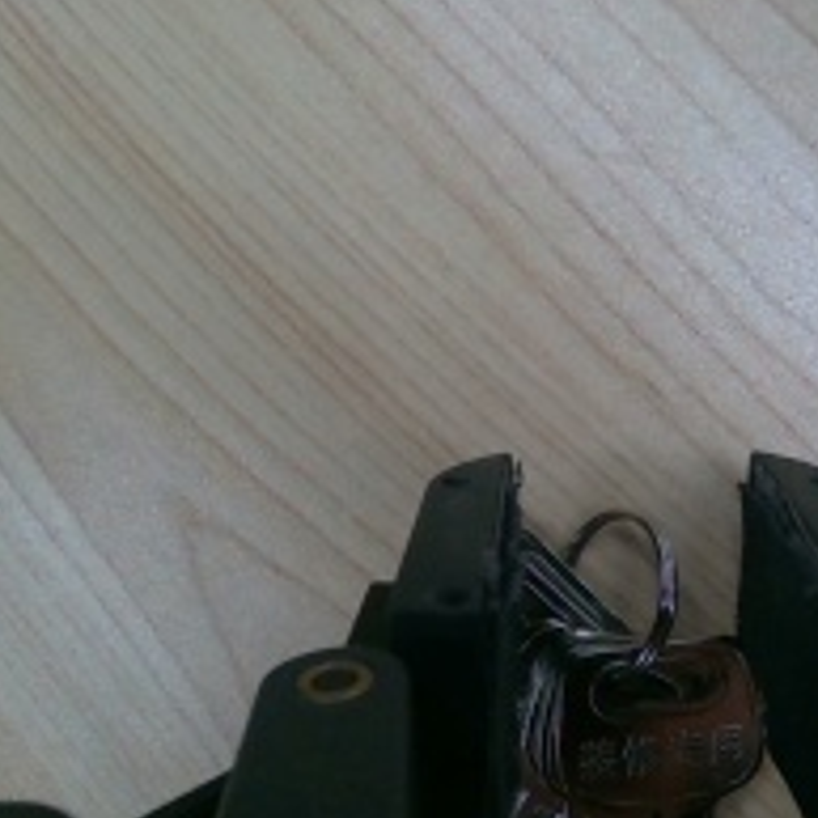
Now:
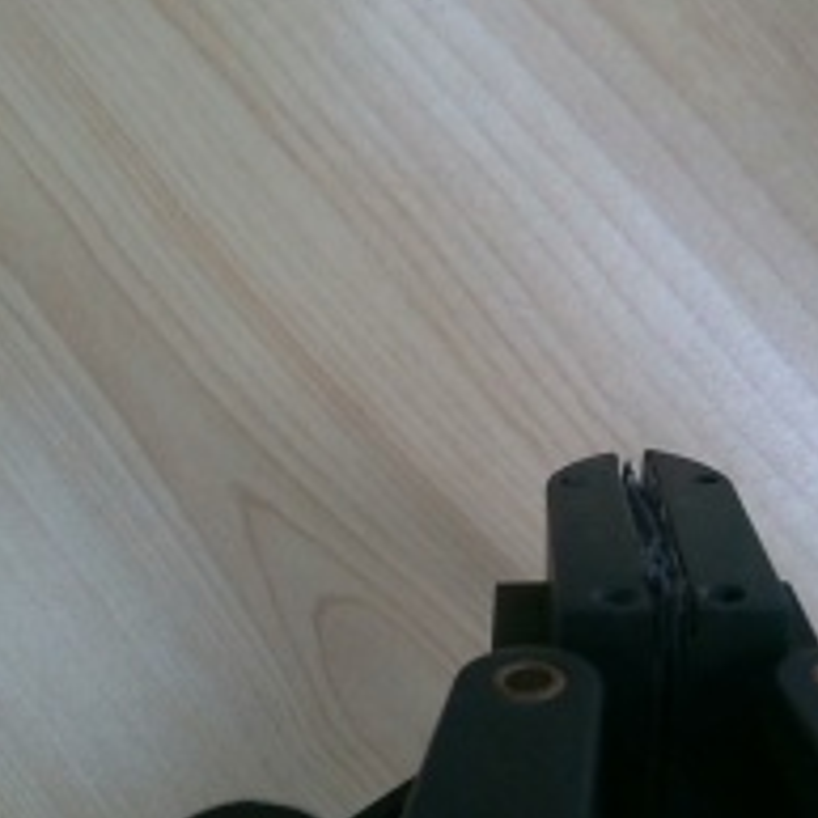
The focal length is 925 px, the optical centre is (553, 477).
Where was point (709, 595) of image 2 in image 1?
on the gripper
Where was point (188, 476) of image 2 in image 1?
[97, 486]
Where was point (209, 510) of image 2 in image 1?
[132, 539]
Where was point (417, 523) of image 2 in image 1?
hidden
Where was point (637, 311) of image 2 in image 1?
out of view
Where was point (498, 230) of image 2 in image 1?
[566, 37]
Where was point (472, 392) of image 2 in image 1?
[540, 315]
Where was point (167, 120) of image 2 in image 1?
out of view
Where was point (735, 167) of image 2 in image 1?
out of view
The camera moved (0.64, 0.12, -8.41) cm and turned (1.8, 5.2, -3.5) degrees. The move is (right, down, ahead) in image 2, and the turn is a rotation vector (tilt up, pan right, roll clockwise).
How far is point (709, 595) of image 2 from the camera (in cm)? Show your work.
In image 1: it moves with the camera, so can't triangulate
Depth by eye ≈ 8.2 cm
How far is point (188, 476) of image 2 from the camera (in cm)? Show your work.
In image 1: (97, 486)
Lens distortion: small
Without the rotation = (97, 486) rotated by (-1.8, -5.2, 3.5) degrees = (-13, 484)
Disparity in x = -13 − 188 = -201 px
Pixels from centre = -13 − 553 = -566 px
Depth = (focal length × move right − pixels from centre × move ahead) / disparity = (925 × 0.64 − (-566) × (-8.41)) / (-201) = (592 − 4760.06) / (-201) = -4168.06 / (-201) = 20.7 cm
